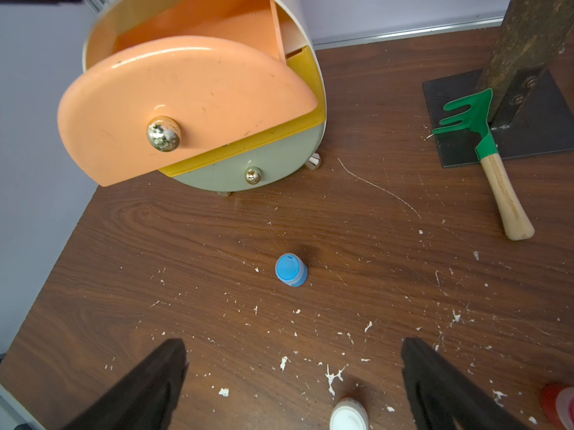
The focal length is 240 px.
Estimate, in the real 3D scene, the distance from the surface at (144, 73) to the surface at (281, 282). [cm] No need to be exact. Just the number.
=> 26
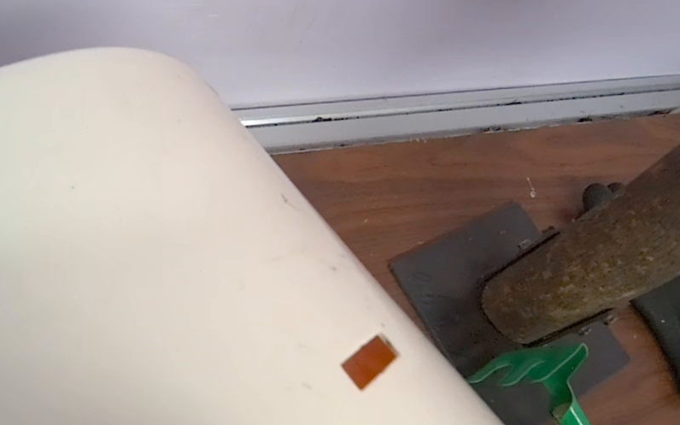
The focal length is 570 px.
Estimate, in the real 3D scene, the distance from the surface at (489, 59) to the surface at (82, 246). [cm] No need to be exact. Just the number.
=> 45
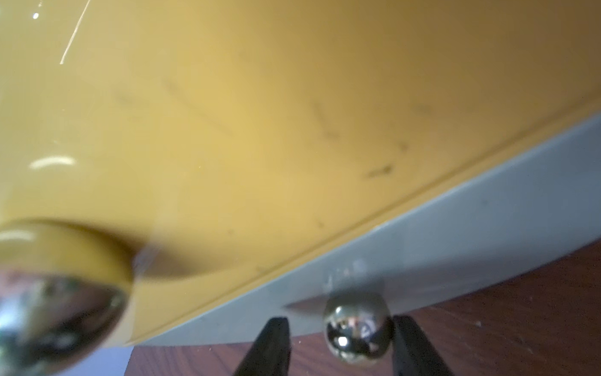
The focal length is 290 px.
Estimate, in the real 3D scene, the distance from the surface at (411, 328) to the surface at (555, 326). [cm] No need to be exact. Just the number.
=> 6
